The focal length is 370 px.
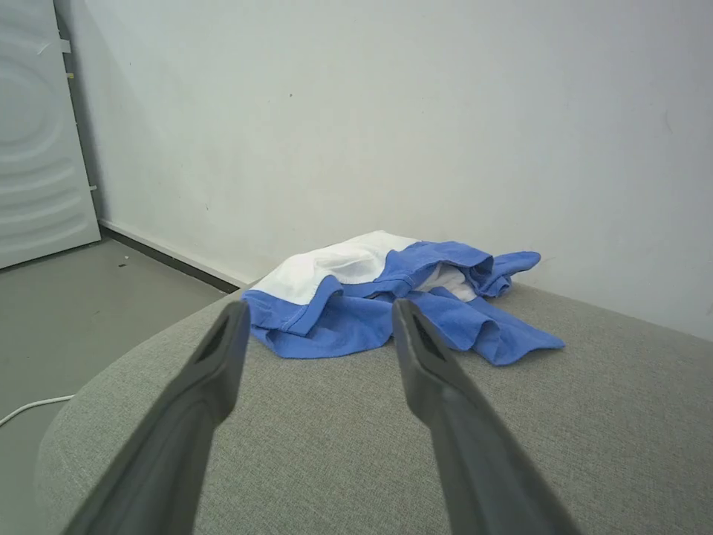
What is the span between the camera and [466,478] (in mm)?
63

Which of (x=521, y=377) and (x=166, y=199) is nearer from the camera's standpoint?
(x=521, y=377)

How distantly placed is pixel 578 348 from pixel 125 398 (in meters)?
0.412

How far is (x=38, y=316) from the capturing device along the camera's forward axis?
952 mm

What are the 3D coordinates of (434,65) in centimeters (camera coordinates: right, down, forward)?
(12.9, -33.3, 60.9)

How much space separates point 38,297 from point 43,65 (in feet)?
2.354

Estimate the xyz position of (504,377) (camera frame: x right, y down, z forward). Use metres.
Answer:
(0.123, 0.092, 0.317)

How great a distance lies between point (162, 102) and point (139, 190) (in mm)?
354

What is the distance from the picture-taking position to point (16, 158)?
1.045m

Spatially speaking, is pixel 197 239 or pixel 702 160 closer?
pixel 702 160

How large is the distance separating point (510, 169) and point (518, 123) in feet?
0.233

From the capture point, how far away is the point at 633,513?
22.4cm

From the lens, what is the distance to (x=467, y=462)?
0.211 ft

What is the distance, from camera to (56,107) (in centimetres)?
109.6

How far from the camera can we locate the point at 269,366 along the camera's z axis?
32.2cm

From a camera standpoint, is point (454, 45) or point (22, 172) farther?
point (22, 172)

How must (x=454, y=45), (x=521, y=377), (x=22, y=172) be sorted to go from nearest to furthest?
(x=521, y=377) → (x=454, y=45) → (x=22, y=172)

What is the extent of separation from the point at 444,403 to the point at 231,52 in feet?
3.085

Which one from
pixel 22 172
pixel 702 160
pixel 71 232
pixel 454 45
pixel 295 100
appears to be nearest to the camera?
pixel 702 160

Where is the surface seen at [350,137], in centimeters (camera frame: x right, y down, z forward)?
(-1.3, -25.9, 73.3)

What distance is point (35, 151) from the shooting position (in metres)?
1.082

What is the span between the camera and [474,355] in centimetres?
34.0

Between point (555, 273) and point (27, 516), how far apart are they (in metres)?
0.903
